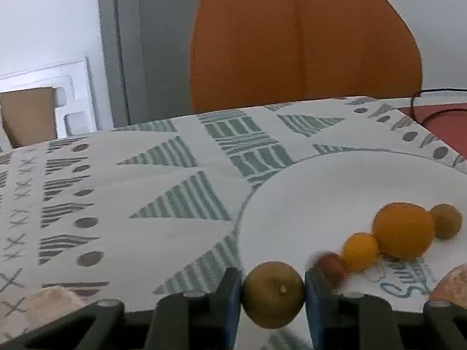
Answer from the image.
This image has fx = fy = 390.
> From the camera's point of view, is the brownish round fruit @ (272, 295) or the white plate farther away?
The white plate
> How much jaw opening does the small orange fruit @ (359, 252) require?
25 mm
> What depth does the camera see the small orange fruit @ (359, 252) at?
247 mm
